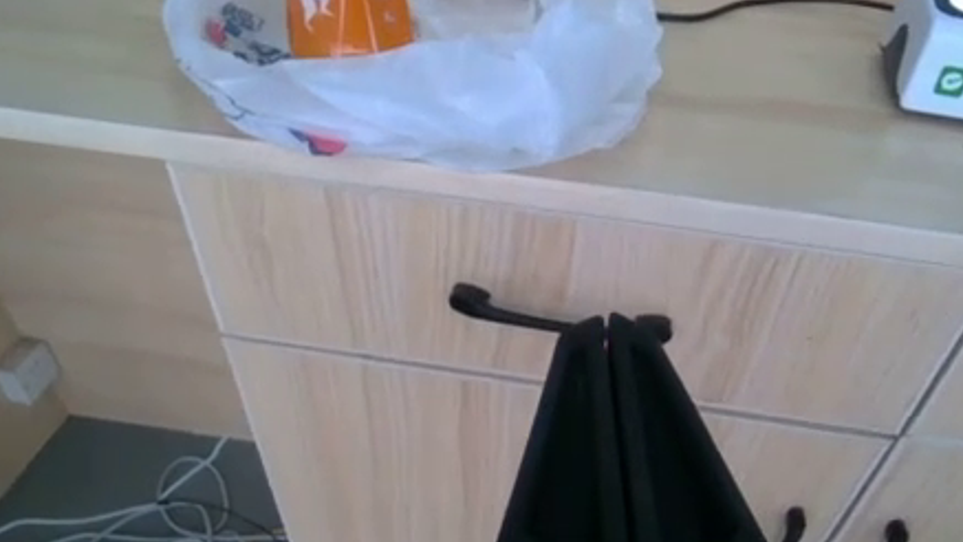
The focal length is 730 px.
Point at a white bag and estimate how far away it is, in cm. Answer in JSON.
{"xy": [514, 91], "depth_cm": 29.4}
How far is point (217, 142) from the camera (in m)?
0.367
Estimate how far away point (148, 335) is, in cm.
116.4
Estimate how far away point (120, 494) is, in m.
1.229
